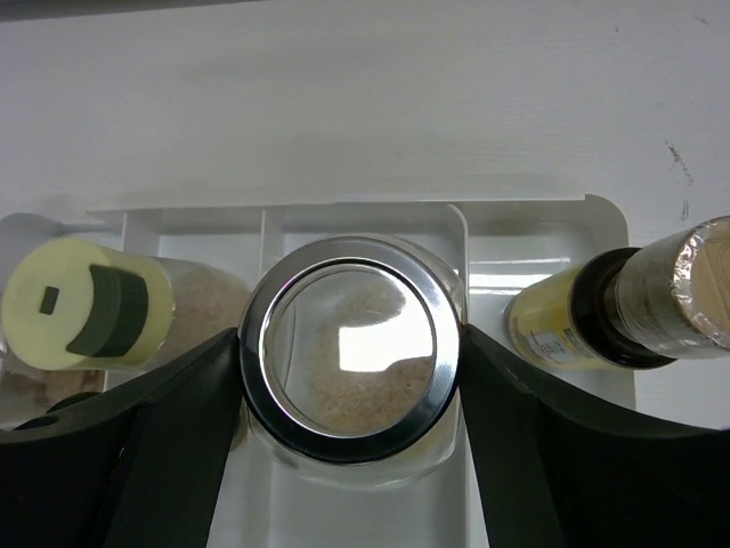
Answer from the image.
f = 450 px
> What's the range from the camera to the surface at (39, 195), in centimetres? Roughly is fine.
29
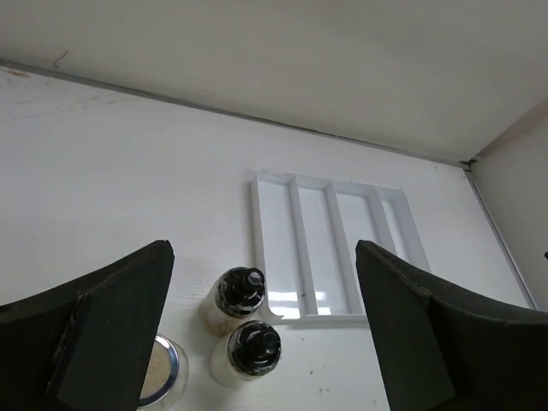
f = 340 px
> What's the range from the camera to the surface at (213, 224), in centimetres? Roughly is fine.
54
